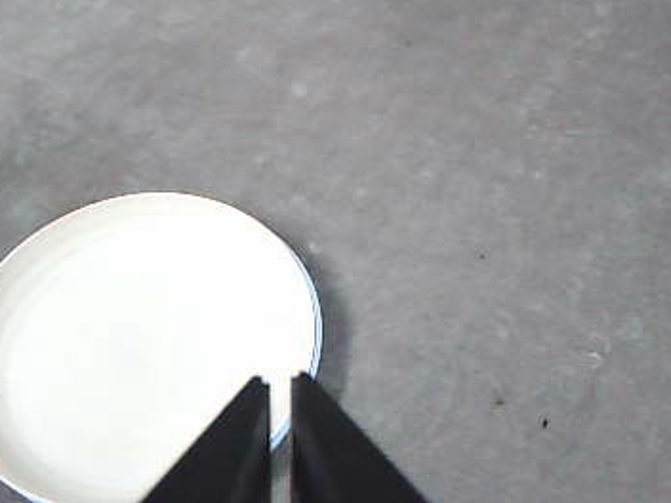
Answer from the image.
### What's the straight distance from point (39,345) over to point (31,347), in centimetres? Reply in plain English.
My estimate is 0.5cm.

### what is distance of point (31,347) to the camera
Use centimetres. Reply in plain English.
That's 50.6cm.

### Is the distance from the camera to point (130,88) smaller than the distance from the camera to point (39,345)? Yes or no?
No

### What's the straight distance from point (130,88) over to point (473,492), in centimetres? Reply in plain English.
39.4cm

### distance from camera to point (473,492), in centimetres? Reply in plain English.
It's 43.6cm away.

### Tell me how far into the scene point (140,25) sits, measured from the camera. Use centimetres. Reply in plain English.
It's roughly 69.4cm from the lens.

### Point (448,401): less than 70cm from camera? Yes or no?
Yes

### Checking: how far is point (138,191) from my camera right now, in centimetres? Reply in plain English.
Maybe 58.2cm.

